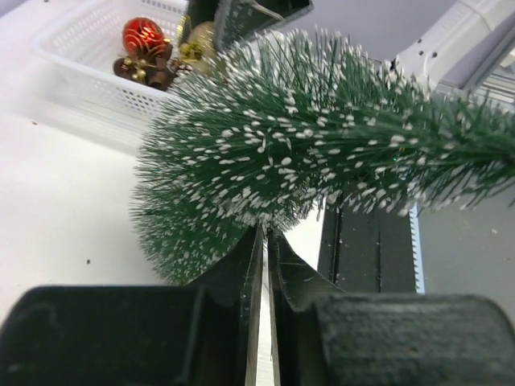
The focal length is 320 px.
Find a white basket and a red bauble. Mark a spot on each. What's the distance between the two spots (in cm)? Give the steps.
White basket: pixel (81, 42), depth ≈ 53.4 cm
Red bauble: pixel (142, 35), depth ≈ 55.9 cm
Gap across the image ≈ 9.7 cm
Depth gap = 55.9 - 53.4 = 2.5 cm
Distance = √(gap across the image² + depth gap²) = √(9.7² + 2.5²) = 10.0 cm
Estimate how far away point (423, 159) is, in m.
0.097
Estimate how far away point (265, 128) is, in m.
0.114
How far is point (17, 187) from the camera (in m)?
0.424
